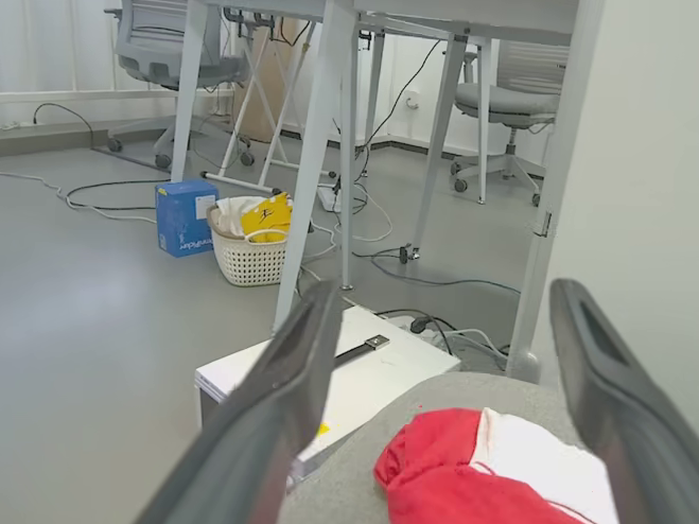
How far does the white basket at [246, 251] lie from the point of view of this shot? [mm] 1416 millimeters
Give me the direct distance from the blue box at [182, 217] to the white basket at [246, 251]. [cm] 29.3 centimeters
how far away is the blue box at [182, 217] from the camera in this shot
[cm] 158.8 centimeters
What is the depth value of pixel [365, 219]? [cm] 207.0 centimeters
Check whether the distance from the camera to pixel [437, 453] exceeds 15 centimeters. Yes
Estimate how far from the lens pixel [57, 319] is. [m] 1.311 meters
